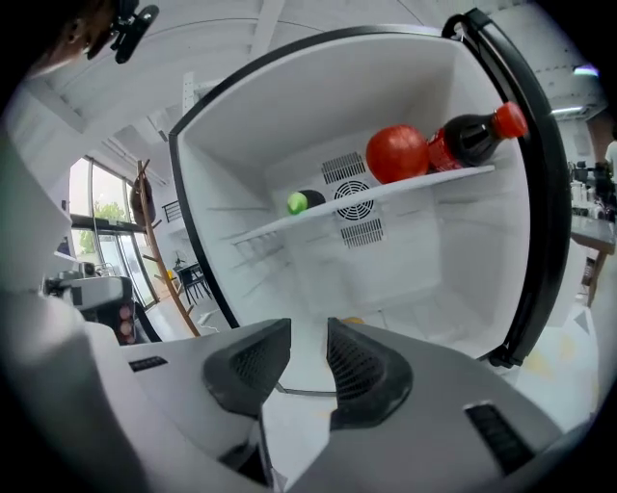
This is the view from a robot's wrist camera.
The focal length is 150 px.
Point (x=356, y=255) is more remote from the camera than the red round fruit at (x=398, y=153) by 7.7 inches.
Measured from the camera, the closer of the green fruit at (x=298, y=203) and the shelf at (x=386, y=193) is the shelf.
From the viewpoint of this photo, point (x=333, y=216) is 12.3 inches away.
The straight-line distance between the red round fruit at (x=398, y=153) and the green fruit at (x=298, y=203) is 4.9 inches.
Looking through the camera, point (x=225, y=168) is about 7.6 inches away.
